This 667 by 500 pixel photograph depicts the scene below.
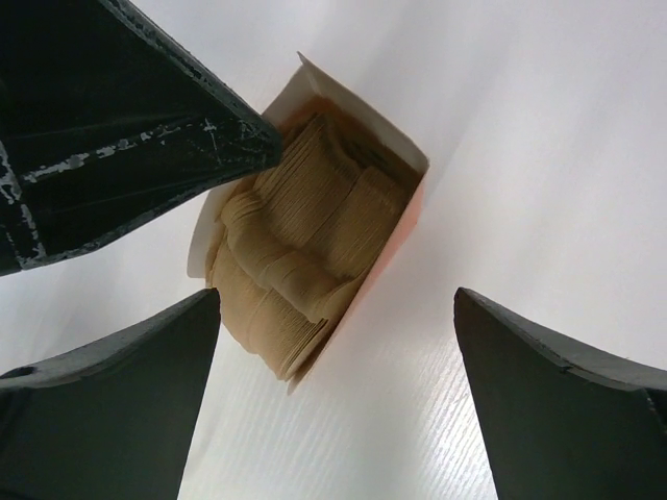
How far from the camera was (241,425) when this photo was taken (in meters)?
0.260

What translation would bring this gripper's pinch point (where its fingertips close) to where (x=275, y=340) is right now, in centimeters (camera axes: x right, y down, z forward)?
(-2.4, 1.8, 1.3)

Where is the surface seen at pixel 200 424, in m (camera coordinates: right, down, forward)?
(-0.090, 0.113, 0.265)

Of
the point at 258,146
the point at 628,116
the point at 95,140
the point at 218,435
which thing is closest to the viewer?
the point at 95,140

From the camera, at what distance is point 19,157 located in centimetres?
9.0

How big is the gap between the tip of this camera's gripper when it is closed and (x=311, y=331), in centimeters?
1.7

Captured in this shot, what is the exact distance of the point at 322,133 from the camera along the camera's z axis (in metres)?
0.148

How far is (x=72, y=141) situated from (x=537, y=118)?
0.236 m

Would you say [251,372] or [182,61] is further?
[251,372]

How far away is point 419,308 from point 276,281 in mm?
121

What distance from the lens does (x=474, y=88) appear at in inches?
9.67

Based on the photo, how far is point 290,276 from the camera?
0.147 m

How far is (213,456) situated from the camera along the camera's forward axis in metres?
0.263

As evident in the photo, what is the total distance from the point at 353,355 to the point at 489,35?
0.695 ft

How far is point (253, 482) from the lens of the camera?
25.7 centimetres

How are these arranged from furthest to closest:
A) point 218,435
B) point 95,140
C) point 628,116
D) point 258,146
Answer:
1. point 218,435
2. point 628,116
3. point 258,146
4. point 95,140

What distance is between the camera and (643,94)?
229 millimetres

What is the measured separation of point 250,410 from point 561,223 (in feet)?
0.724

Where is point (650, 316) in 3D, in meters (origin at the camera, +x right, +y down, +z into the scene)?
(0.173, 0.035, 0.223)

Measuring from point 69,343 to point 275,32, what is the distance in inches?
10.16

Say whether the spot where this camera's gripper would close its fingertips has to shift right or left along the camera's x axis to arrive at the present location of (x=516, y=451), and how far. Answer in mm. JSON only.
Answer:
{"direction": "right", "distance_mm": 44}

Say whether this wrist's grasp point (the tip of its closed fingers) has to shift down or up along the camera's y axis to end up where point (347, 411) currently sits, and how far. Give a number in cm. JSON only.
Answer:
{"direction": "down", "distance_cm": 8.1}

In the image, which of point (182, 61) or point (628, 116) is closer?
point (182, 61)

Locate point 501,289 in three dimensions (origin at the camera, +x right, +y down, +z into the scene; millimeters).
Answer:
(95, 21, 237)

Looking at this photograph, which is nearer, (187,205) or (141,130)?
(141,130)

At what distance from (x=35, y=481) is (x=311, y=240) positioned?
10.2cm

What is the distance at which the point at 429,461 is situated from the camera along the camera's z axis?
239 mm
